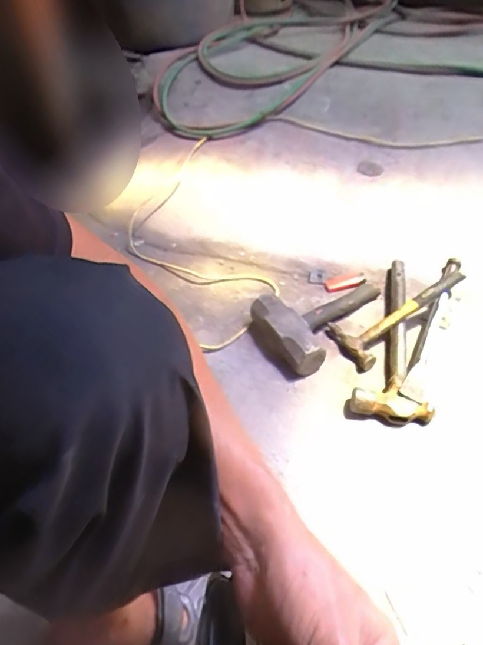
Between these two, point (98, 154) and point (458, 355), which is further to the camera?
point (98, 154)

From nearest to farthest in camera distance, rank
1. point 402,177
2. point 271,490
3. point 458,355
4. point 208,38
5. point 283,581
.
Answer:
point 283,581
point 271,490
point 458,355
point 402,177
point 208,38

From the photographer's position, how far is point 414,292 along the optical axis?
2.966ft

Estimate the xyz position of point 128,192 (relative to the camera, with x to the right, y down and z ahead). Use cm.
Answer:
(-29.0, -33.4, 121.6)

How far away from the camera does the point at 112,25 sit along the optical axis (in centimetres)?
134.4

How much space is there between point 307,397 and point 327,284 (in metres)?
0.27

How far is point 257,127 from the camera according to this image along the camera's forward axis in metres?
1.17

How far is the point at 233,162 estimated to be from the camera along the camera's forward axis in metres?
1.13

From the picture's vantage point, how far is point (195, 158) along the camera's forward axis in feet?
3.74

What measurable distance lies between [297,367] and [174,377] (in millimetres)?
562

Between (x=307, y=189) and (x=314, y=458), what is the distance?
26.47 inches

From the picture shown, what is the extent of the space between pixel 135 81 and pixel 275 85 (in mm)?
399

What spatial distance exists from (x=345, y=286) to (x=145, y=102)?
0.79 metres

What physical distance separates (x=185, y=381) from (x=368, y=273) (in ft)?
2.54

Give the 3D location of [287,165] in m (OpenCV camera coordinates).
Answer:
(0.110, -0.372, 1.122)

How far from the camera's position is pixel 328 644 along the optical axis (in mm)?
249

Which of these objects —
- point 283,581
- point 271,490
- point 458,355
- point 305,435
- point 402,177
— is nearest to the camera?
point 283,581

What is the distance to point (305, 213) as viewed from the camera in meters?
1.20

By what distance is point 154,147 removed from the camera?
121.5cm

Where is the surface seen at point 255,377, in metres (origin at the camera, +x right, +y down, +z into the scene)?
(0.024, 0.091, 0.791)

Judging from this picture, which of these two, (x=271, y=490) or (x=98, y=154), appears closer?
(x=271, y=490)

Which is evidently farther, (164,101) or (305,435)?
(164,101)

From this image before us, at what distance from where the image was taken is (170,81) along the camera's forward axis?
1201 mm
